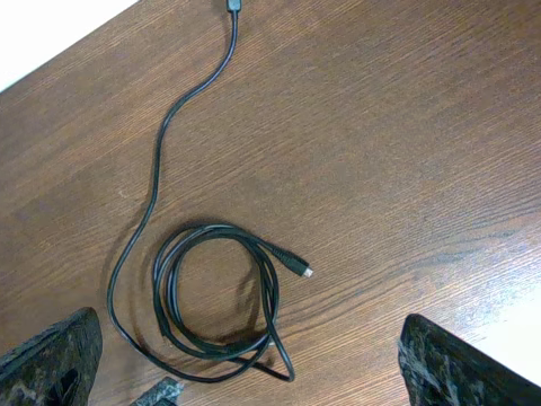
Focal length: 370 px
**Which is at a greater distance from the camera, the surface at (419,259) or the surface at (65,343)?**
The surface at (419,259) is the more distant one.

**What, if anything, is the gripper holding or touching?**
The gripper does not appear to be holding anything between its two dark jaws.

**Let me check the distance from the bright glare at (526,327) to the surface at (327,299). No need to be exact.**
Close to 7in.

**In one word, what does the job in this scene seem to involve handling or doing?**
Coiling

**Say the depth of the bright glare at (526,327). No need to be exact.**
Roughly 14in.

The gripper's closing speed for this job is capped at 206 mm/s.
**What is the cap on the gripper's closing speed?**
206 mm/s

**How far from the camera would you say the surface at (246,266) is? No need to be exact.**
Depth: 15in.

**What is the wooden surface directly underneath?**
A black cable

